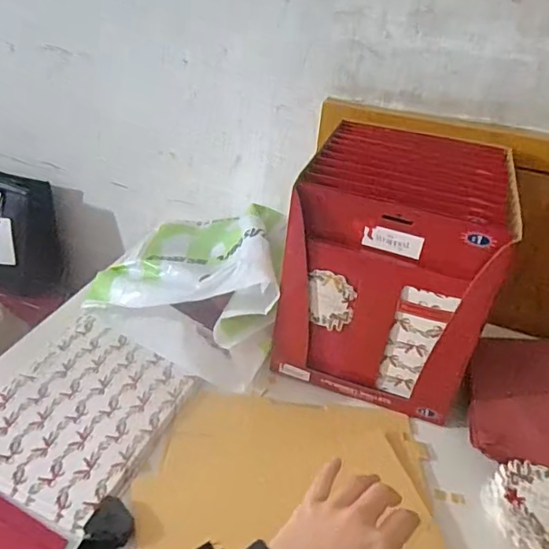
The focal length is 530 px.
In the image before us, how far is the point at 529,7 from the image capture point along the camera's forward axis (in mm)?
604

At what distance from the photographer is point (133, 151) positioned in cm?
88.5

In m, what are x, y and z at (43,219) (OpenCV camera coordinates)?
(-0.422, -0.101, 0.947)

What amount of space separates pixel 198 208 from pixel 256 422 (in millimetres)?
432

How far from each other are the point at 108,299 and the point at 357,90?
1.368 feet

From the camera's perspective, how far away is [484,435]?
537 millimetres

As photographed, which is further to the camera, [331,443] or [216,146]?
[216,146]

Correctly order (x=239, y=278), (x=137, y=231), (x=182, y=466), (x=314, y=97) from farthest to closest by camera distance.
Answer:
1. (x=137, y=231)
2. (x=314, y=97)
3. (x=239, y=278)
4. (x=182, y=466)

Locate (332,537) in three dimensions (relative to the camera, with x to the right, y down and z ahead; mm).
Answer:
(35, 164, 346)

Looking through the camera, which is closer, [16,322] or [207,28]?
[207,28]

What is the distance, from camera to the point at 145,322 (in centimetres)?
64.6

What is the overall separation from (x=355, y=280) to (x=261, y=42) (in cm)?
37.6

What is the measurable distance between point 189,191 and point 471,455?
572 millimetres

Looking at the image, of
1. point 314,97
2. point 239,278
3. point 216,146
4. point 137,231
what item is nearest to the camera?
point 239,278

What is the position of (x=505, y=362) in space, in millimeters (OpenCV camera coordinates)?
(256, 97, 619)

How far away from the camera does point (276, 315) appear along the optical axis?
0.610m

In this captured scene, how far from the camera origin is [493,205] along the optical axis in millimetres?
518

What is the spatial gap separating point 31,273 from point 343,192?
0.678 metres

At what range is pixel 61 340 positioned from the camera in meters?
0.655

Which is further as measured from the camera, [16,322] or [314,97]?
[16,322]

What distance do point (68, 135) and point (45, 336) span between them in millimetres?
417

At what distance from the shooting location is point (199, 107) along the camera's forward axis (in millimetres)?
800

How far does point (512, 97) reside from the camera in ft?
2.143
